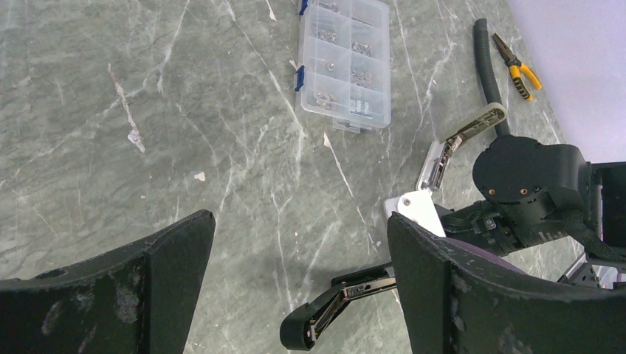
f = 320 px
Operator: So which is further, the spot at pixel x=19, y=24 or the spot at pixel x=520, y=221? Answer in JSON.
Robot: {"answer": "spot at pixel x=19, y=24"}
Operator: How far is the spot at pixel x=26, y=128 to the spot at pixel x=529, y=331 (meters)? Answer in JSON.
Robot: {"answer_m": 0.413}
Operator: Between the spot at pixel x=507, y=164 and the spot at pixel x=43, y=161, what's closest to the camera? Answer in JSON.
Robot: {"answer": "spot at pixel x=507, y=164"}
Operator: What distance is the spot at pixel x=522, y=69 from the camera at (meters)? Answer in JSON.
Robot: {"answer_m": 0.685}
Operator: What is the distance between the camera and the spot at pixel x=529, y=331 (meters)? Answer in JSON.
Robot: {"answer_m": 0.055}
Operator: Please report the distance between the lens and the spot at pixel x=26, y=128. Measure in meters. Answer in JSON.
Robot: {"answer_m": 0.308}
